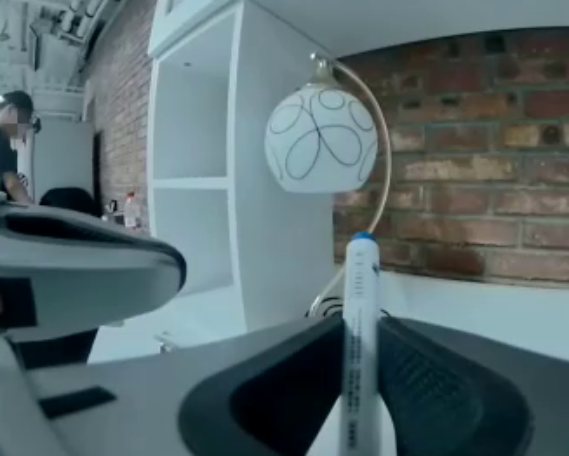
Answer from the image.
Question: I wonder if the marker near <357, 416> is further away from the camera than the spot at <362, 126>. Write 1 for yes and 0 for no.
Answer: 0

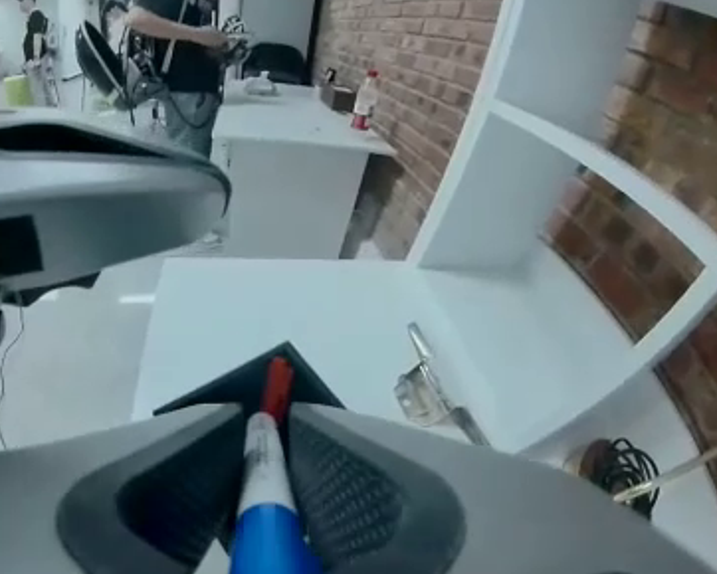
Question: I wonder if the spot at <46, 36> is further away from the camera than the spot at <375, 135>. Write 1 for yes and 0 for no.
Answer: 1

